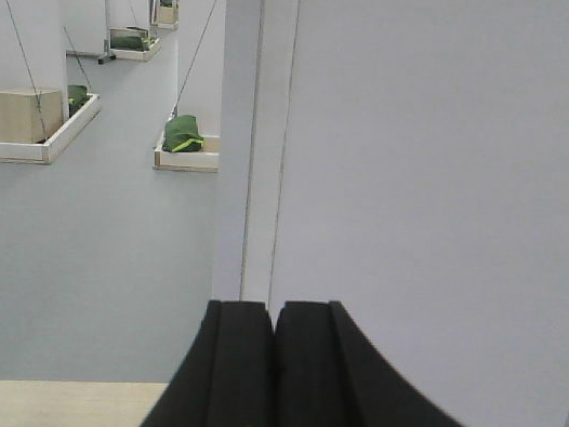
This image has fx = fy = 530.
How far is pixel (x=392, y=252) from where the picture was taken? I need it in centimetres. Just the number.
57.9
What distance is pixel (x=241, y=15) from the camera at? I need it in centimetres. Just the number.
45.5
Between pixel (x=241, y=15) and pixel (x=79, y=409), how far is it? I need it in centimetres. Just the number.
111.6
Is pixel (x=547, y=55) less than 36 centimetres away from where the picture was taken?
Nope
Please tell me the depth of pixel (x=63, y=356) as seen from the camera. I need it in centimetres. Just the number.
143.0
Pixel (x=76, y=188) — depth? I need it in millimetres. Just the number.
2427
